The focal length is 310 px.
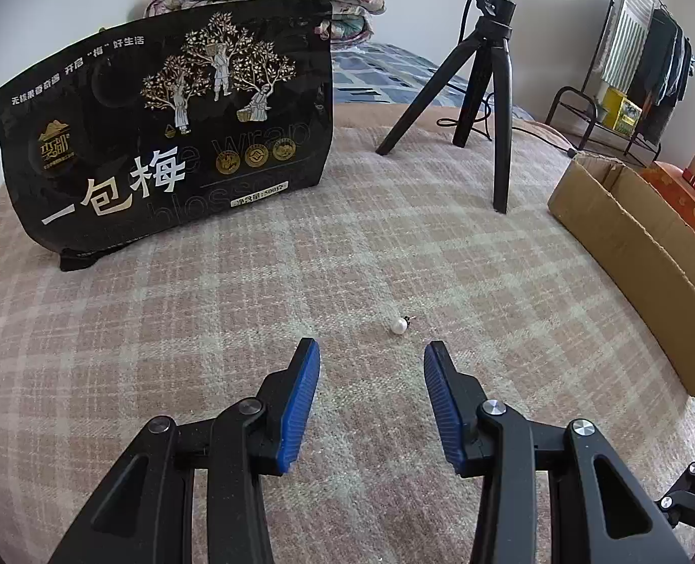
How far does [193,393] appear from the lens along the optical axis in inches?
5.00

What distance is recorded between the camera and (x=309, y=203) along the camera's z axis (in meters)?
0.227

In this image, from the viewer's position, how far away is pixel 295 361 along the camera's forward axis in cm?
10.4

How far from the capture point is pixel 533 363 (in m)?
0.152

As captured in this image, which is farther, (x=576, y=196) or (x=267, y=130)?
(x=576, y=196)

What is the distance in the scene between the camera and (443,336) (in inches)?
6.33

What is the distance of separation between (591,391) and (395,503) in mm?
136

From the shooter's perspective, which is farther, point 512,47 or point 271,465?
point 512,47

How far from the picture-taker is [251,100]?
0.543ft

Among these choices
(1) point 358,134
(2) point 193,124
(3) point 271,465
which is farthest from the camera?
(1) point 358,134

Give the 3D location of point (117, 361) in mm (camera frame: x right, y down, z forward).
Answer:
(-123, 43, 128)

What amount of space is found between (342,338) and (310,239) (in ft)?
0.243

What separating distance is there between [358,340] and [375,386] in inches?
1.02

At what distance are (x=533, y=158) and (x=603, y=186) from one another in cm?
11.0

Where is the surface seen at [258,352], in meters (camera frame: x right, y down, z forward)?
(-0.044, 0.035, 0.146)

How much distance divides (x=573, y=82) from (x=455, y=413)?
100.64 inches

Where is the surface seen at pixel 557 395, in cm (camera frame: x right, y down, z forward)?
(11.7, 6.6, 13.8)

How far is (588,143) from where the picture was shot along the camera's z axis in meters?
1.613

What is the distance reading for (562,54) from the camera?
1.271 meters

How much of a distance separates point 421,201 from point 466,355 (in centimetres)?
13.8

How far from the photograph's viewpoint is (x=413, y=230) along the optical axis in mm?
217

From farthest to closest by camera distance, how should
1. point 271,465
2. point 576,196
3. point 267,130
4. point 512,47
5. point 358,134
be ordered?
1. point 512,47
2. point 358,134
3. point 576,196
4. point 267,130
5. point 271,465

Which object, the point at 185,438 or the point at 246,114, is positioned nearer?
the point at 185,438
